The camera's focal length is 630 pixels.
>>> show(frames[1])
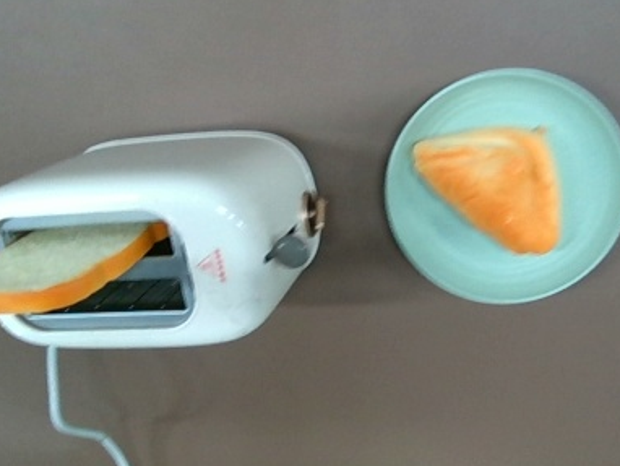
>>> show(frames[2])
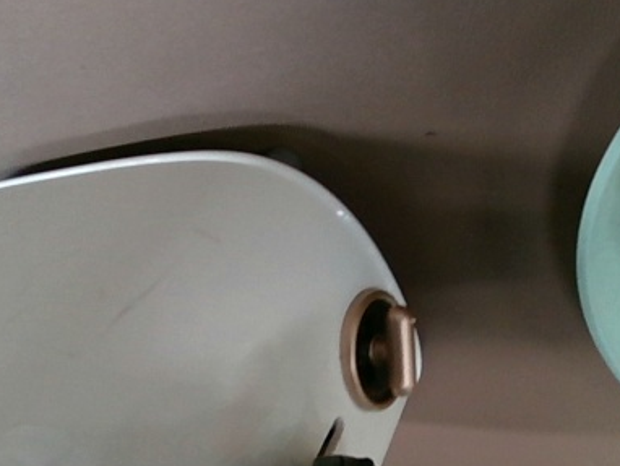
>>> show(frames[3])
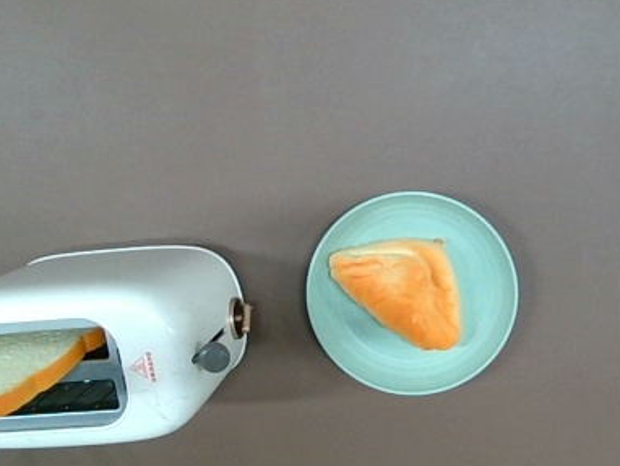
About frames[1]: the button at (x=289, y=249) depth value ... 17.2 inches.
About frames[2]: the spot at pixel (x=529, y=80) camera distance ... 6.6 inches.
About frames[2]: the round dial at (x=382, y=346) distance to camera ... 7.8 inches.
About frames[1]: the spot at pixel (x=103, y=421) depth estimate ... 28.4 inches.
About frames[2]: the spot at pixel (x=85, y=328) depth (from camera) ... 6.4 inches.
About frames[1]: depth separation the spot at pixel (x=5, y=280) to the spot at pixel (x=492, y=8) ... 2.7 inches.
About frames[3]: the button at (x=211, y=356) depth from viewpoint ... 19.3 inches.
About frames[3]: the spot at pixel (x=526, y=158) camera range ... 22.1 inches.
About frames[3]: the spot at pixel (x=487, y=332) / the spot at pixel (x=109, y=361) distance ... 13.2 inches.
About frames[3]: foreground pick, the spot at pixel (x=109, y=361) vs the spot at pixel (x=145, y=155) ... The spot at pixel (x=109, y=361).
